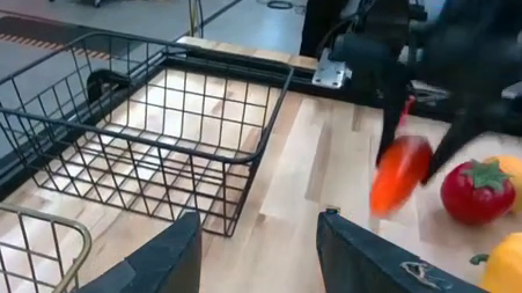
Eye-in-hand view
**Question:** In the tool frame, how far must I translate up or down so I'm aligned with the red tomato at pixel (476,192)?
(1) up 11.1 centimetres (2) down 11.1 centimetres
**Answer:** 2

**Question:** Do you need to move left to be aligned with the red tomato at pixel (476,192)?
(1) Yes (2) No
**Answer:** 2

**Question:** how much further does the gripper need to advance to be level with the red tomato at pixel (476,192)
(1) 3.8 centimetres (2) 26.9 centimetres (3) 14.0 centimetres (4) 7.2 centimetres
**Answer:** 2

